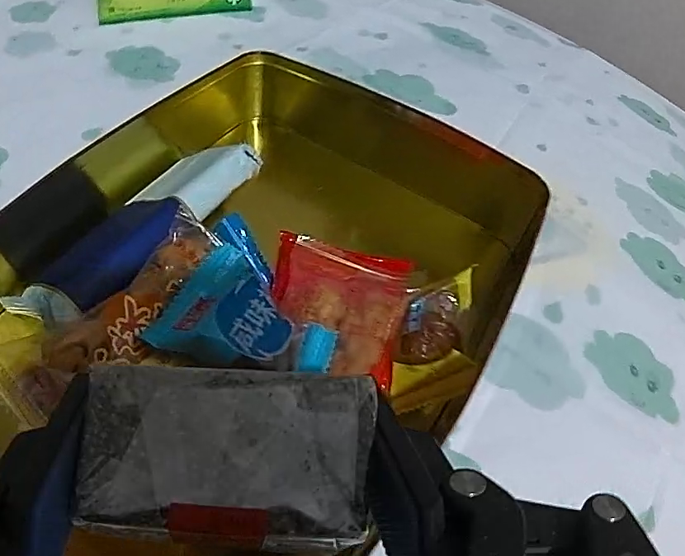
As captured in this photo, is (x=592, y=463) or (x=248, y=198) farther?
(x=248, y=198)

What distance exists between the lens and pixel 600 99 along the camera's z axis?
0.39 meters

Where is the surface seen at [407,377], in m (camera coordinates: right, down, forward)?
(0.025, 0.036, 0.184)

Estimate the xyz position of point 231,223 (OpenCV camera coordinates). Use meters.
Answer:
(-0.046, -0.022, 0.207)

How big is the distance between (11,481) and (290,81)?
0.24 metres

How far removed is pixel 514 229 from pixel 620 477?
129mm

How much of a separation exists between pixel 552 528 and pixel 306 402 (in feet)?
0.18

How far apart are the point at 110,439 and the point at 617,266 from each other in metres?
0.28

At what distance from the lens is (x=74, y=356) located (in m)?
0.14

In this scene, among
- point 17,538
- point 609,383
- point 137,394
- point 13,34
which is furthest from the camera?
point 13,34

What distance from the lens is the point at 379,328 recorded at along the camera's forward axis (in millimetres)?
180

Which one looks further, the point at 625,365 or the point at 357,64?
the point at 357,64

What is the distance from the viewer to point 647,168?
1.116ft

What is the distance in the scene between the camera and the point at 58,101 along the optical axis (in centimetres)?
28.1

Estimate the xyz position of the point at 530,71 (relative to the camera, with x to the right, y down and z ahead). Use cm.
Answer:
(17.2, -17.2, 39.7)

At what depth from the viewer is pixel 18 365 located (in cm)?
14.5

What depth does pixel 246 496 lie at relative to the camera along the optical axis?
87mm

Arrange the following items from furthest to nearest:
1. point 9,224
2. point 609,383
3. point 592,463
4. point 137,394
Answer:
1. point 609,383
2. point 592,463
3. point 9,224
4. point 137,394

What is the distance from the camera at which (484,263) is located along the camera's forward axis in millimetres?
249

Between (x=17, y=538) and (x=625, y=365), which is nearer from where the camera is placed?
(x=17, y=538)

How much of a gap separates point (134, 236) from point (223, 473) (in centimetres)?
11.5

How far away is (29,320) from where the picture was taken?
18.6 centimetres

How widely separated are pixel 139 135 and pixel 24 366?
0.388ft
